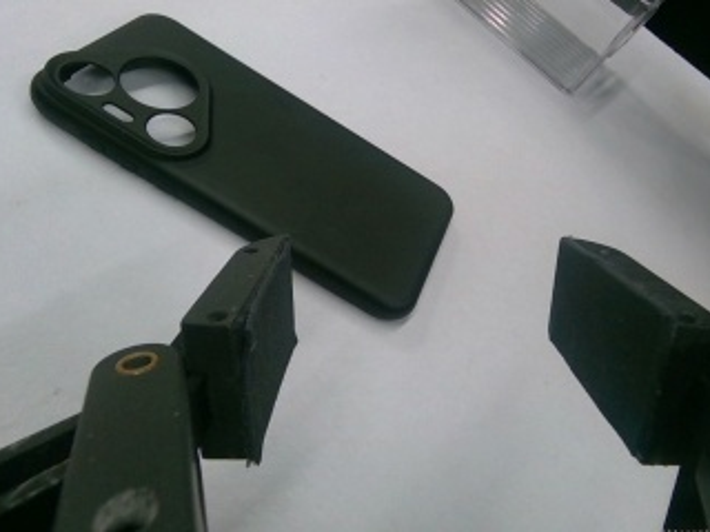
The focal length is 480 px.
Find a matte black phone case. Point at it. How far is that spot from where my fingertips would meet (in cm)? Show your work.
Where the fingertips would meet: pixel (418, 274), depth ≈ 11.2 cm
Matte black phone case: pixel (278, 171), depth ≈ 19.4 cm
Ahead = object depth − fingertip depth = 19.4 − 11.2 = 8.2 cm
Right of the fingertips ≈ -4.9 cm
Down from the fingertips ≈ -4.0 cm
Distance = √(ahead² + right² + down²) = √(8.2² + (-4.9)² + (-4.0)²) = 10.4 cm
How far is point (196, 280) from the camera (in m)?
0.168
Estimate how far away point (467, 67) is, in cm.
31.2
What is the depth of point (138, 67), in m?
0.198
